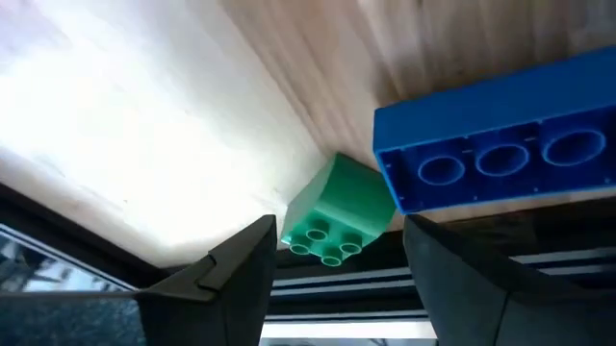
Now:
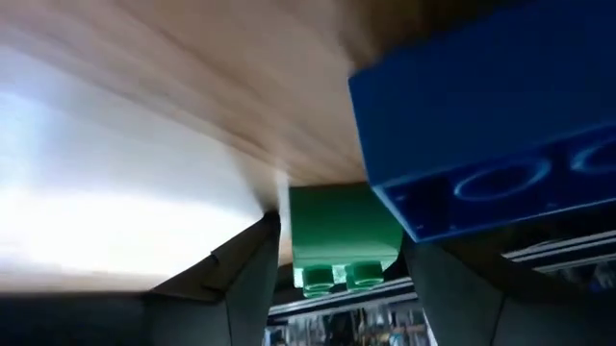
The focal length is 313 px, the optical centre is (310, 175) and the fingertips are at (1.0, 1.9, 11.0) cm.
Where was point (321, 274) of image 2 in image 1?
[320, 225]
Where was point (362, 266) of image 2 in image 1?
[348, 234]
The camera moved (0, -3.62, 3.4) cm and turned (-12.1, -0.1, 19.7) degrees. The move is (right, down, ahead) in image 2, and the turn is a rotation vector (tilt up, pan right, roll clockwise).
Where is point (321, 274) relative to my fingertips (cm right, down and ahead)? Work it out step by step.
In image 1: (320, 225)
Lens distortion: small
Corrected for the turn = (320, 225) rotated by (12.1, 0.1, -19.7) degrees = (325, 153)
Parallax in y = 153 - 274 = -121 px
Pixels from centre = 153 - 175 = -22 px
Depth = (focal length × move down - pixels from centre × move ahead) / parallax = (313 × (-3.62) - (-22) × 3.4) / (-121) = (-1133.06 - (-74.8)) / (-121) = -1058.26 / (-121) = 8.7 cm
Right of the camera = (x - centre x) × depth / focal length = (321 - 310) × 8.7 / 313 = 0.3 cm
Down from the camera = (y - centre y) × depth / focal length = (274 - 175) × 8.7 / 313 = 2.8 cm
Offset = (right, down, depth) - fingertips = (0.3, 2.8, 8.7) - (1.0, 1.9, 11.0) = (-0.7, 0.9, -2.3) cm
Between the fingers? yes
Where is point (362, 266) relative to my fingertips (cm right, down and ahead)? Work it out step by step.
In image 1: (348, 234)
Lens distortion: small
Corrected for the turn = (348, 234) rotated by (12.1, 0.1, -19.7) degrees = (354, 152)
Parallax in y = 152 - 266 = -114 px
Pixels from centre = 152 - 175 = -23 px
Depth = (focal length × move down - pixels from centre × move ahead) / parallax = (313 × (-3.62) - (-23) × 3.4) / (-114) = (-1133.06 - (-78.2)) / (-114) = -1054.86 / (-114) = 9.3 cm
Right of the camera = (x - centre x) × depth / focal length = (362 - 310) × 9.3 / 313 = 1.5 cm
Down from the camera = (y - centre y) × depth / focal length = (266 - 175) × 9.3 / 313 = 2.7 cm
Offset = (right, down, depth) - fingertips = (1.5, 2.7, 9.3) - (1.0, 1.9, 11.0) = (0.5, 0.8, -1.7) cm
Between the fingers? yes
